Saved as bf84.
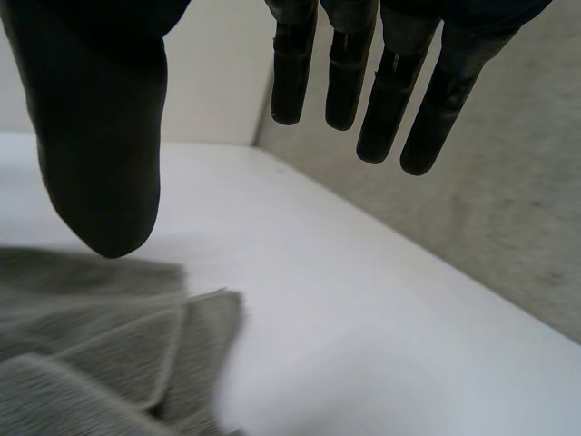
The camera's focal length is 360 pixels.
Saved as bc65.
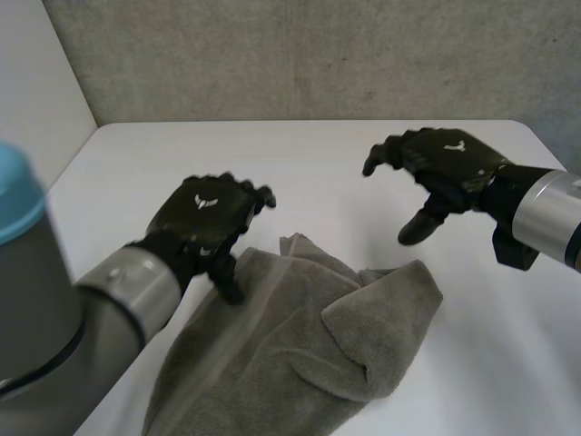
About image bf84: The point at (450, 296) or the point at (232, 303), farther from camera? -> the point at (450, 296)
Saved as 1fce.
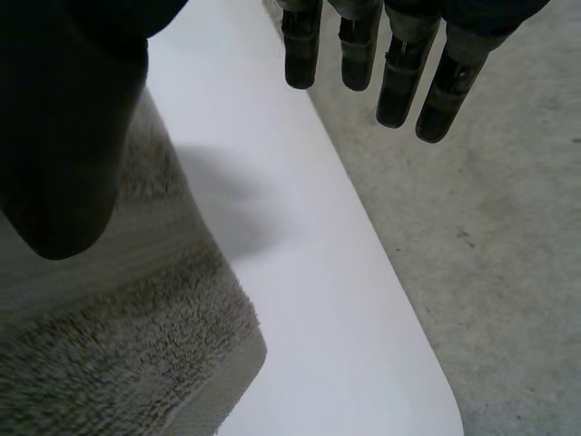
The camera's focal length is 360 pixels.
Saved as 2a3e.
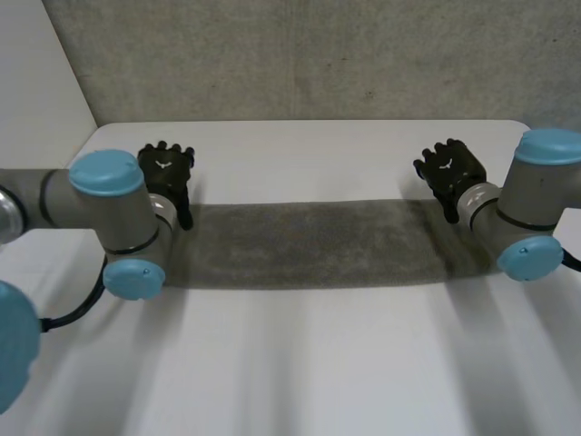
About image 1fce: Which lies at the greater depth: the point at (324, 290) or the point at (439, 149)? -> the point at (439, 149)
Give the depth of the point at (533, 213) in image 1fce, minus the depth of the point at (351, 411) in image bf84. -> 12.4 centimeters
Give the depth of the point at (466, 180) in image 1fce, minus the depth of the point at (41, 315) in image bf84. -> 17.5 centimeters
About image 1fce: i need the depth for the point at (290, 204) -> about 33.2 centimeters
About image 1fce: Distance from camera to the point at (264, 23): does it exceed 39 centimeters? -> yes
